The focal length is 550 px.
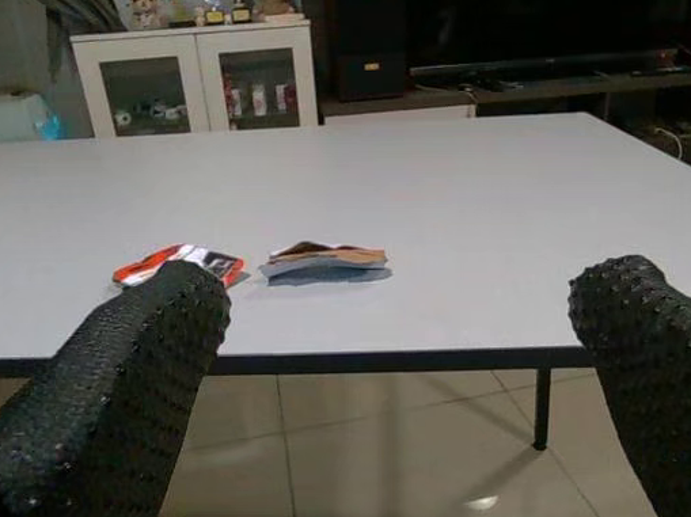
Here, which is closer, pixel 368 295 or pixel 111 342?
pixel 111 342

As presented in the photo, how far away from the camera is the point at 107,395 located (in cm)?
6.3

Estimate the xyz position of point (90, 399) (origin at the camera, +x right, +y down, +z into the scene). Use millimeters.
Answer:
(-28, 16, 62)

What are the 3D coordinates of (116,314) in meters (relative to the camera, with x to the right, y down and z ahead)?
(-0.031, 0.008, 0.076)

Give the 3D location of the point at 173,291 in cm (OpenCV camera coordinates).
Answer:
(-2.7, 0.5, 8.7)

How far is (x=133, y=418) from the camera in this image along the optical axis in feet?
0.223

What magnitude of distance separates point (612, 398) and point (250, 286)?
34.3cm

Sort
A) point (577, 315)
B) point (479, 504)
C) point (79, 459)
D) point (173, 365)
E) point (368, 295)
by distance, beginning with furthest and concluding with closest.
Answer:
point (479, 504) > point (368, 295) > point (577, 315) > point (173, 365) > point (79, 459)

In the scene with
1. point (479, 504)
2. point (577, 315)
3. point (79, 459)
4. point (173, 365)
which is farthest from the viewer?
point (479, 504)

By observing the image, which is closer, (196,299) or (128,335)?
(128,335)

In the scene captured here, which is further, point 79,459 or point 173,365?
point 173,365

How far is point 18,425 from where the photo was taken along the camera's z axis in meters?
0.060

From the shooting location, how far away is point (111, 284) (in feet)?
1.413

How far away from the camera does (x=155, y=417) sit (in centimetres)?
7.4

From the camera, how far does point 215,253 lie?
46.8 centimetres

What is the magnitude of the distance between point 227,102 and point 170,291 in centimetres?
159.1

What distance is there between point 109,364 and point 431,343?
0.947 feet

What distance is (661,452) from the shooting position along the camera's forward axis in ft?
0.252

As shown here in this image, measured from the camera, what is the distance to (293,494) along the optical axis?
1068 mm

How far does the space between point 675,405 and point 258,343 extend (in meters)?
0.295

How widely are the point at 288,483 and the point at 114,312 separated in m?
1.107

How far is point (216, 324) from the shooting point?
0.101 m

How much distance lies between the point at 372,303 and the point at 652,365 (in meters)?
0.308
